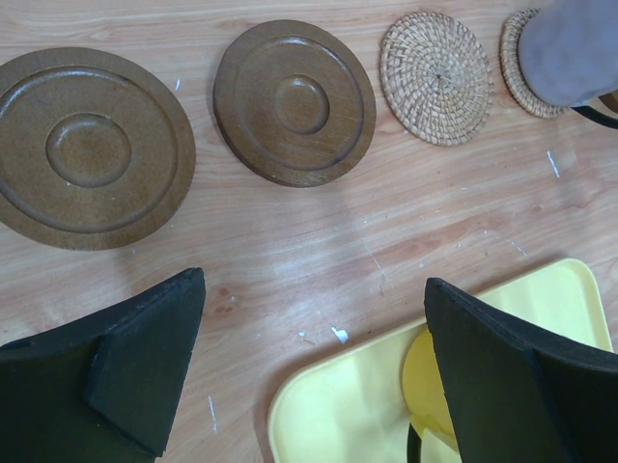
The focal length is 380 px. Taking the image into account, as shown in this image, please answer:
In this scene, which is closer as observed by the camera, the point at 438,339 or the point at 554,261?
the point at 438,339

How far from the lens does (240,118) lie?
23.1 cm

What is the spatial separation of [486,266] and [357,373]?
138 millimetres

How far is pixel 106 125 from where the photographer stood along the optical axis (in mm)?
207

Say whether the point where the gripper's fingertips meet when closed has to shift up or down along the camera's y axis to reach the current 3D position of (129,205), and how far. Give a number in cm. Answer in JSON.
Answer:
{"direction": "up", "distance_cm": 3.5}

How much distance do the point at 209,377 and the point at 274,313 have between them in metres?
0.054

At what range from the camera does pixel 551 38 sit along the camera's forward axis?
0.289 meters

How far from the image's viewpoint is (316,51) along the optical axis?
25.1 centimetres

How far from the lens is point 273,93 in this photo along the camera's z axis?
241mm

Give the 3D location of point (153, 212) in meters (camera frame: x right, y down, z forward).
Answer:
(-0.090, -0.012, 0.209)

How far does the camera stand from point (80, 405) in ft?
0.237

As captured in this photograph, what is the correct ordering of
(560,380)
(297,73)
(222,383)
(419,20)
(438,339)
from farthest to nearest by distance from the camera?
(419,20)
(297,73)
(222,383)
(438,339)
(560,380)

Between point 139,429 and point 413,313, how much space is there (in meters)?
0.216

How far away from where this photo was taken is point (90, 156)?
0.668 ft

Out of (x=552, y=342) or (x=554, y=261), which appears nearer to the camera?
(x=552, y=342)

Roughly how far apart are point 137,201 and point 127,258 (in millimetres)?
33

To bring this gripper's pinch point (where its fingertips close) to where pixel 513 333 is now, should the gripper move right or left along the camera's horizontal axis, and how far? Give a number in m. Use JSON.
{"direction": "right", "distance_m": 0.047}

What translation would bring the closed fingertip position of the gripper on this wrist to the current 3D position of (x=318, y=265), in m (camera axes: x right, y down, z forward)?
(0.003, 0.002, 0.103)

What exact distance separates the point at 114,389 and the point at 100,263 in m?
0.145

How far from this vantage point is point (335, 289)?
0.841 feet

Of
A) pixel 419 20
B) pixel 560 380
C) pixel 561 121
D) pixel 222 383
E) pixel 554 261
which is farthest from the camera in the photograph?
pixel 561 121

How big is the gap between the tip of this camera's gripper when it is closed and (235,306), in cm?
9.9

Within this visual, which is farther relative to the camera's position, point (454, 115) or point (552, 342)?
point (454, 115)

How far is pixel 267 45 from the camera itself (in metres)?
0.239

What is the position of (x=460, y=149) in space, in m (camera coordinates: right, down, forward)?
(0.117, -0.068, 0.302)

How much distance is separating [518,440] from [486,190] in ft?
0.860

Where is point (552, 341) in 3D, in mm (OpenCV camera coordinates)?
(53, 24, 83)
